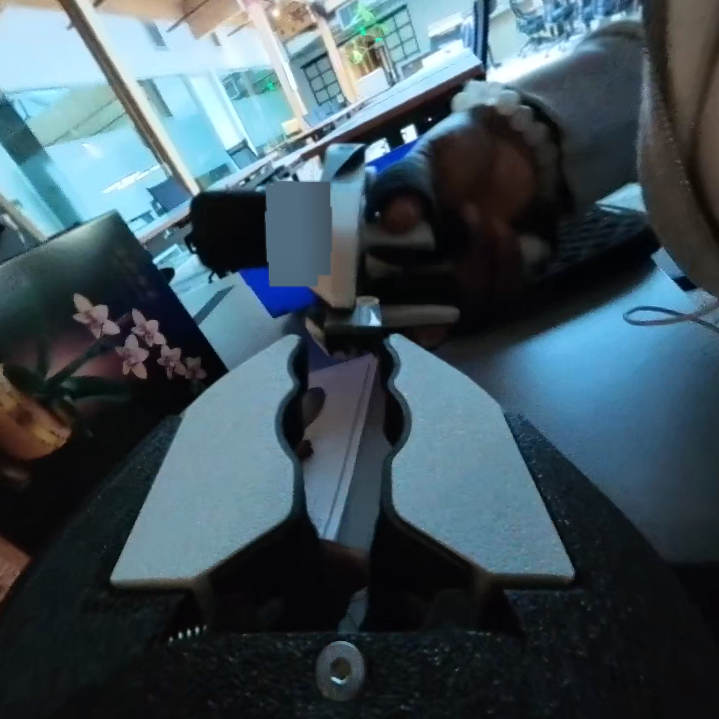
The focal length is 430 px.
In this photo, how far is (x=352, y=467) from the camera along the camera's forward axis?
263mm

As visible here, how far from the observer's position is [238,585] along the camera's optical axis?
0.212 ft

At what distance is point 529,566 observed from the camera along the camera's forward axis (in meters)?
0.065

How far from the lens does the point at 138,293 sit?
1.194 ft

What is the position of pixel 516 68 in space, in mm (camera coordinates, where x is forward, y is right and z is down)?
(4800, 1653, -3090)

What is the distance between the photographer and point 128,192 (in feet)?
14.701

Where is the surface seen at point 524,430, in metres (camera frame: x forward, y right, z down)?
(0.091, 0.034, 0.015)

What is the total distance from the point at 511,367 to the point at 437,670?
250 mm

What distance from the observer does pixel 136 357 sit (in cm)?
34.5

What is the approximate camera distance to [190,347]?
40.5 cm

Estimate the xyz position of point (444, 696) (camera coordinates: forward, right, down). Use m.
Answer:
(0.047, 0.009, 0.037)

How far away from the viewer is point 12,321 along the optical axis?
265 mm

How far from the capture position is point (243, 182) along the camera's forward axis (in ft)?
11.765
